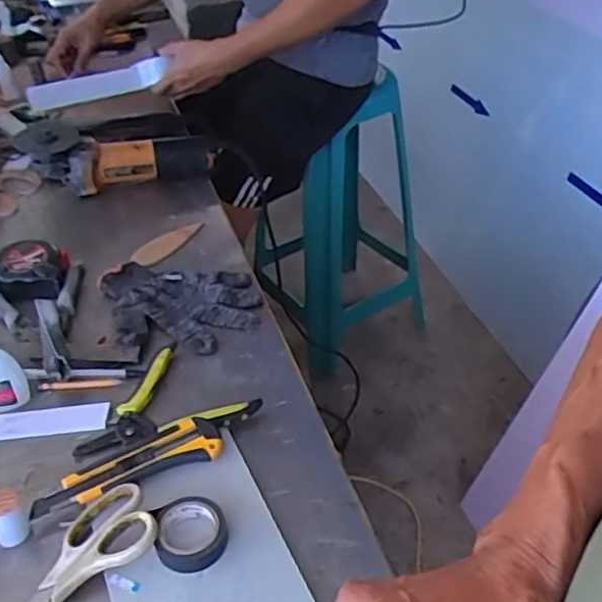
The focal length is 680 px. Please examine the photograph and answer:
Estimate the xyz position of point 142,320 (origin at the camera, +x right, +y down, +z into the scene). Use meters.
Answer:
(-0.177, 0.022, 0.758)

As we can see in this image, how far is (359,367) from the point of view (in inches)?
67.75

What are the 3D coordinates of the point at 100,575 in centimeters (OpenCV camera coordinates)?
(-15.4, 21.2, 52.2)

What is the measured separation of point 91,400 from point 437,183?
149.5 cm

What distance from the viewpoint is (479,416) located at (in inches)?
64.51

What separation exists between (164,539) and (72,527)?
8.3 cm

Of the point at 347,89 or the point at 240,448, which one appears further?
the point at 347,89

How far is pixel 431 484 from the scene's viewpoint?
1.469 meters

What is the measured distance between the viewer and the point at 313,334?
5.480ft

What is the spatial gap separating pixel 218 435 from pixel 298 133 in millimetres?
848

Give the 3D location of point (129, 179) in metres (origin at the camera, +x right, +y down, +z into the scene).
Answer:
(-0.252, -0.179, 0.998)

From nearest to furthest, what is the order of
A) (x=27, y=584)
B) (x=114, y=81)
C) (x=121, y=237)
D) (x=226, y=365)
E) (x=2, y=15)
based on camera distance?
(x=27, y=584) < (x=226, y=365) < (x=121, y=237) < (x=114, y=81) < (x=2, y=15)

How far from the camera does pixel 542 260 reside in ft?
7.113

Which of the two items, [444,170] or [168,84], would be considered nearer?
[168,84]

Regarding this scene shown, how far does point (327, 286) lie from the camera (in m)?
1.678

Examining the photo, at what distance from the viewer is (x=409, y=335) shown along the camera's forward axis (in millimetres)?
1825

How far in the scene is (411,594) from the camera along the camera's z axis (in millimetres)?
284

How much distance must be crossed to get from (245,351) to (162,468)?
0.176 metres

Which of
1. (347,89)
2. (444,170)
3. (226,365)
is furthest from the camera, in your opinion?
(444,170)

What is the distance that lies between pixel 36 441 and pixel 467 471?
1.085 meters

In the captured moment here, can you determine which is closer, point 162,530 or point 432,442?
point 162,530

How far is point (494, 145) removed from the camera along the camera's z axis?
202.5 cm

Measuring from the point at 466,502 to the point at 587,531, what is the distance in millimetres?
1155
